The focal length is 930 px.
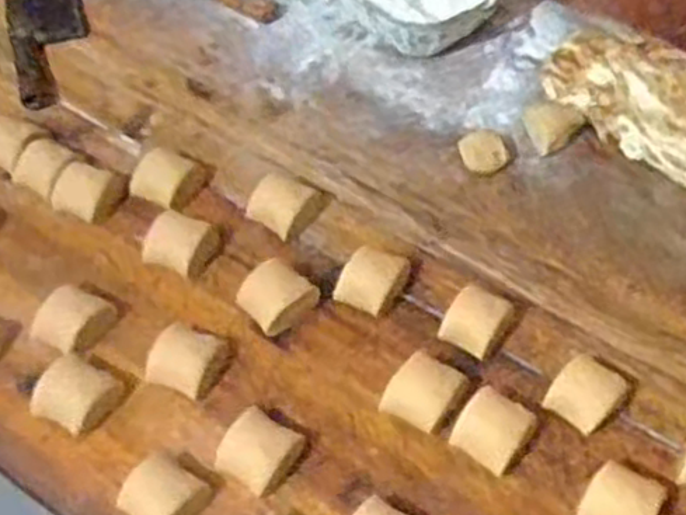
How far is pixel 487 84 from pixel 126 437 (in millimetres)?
539

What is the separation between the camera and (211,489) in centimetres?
74.0

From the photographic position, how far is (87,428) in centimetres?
76.1

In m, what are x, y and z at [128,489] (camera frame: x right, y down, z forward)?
(-0.168, 0.181, 0.727)

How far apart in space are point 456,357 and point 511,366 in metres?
0.048

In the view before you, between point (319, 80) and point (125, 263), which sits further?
point (319, 80)

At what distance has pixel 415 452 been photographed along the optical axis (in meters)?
0.762

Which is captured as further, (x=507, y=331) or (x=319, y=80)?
(x=319, y=80)

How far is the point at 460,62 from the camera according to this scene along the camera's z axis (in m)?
1.036

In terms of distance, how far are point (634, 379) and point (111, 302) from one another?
0.465 metres

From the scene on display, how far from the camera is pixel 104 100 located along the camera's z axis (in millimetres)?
978

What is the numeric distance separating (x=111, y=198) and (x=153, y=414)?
0.232 metres

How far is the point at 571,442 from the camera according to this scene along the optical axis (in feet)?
2.504

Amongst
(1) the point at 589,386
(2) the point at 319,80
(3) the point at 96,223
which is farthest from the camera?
(2) the point at 319,80

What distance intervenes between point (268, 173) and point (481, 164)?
21.4 cm

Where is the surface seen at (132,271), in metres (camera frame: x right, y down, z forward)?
(-0.192, 0.013, 0.848)

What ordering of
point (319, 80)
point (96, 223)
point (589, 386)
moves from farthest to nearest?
point (319, 80), point (96, 223), point (589, 386)

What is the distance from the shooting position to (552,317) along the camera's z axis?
85.1 cm

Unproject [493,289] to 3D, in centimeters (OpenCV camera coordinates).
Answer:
(13.9, 3.0, 86.3)

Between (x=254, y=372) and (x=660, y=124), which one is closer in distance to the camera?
(x=254, y=372)

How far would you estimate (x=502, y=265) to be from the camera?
87.9 centimetres

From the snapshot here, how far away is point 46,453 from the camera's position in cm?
76.2

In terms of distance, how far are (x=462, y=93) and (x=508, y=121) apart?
6.1cm
